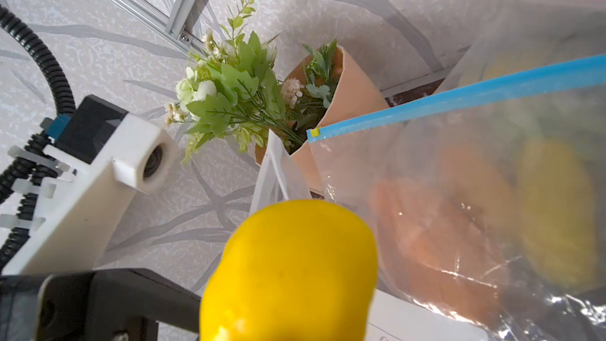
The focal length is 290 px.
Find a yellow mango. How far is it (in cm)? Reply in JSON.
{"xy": [270, 287], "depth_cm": 6.7}
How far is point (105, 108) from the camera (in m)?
0.140
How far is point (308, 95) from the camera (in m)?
0.441
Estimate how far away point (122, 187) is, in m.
0.147
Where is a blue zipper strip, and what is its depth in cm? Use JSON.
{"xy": [603, 68], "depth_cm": 11.9}
